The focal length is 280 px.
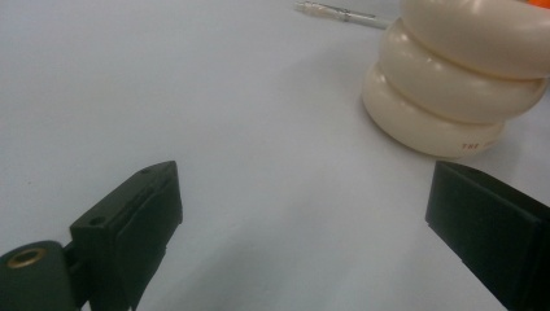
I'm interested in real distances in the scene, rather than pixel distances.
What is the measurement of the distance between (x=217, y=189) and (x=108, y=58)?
149mm

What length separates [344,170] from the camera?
181mm

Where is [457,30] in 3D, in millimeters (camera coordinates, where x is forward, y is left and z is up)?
(141, -92, 64)

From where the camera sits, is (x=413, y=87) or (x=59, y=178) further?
(x=413, y=87)

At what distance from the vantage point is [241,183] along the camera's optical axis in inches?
6.45

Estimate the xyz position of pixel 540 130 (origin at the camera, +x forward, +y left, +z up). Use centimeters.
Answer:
(24.3, -23.0, 2.2)

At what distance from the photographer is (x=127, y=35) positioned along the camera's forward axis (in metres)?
0.24

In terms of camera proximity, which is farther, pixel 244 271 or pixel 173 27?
pixel 173 27

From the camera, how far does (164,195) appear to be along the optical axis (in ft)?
0.27

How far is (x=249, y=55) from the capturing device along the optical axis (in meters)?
0.25

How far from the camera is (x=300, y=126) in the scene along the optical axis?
20.2 centimetres

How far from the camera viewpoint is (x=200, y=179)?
0.16 meters

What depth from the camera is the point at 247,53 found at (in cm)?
25.2

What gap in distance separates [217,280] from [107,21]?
25.2cm

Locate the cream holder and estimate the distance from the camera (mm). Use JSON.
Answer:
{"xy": [453, 90], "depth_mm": 158}

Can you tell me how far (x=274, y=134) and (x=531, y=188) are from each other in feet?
0.60

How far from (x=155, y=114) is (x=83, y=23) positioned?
5.34 inches

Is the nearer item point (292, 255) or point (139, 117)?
point (292, 255)
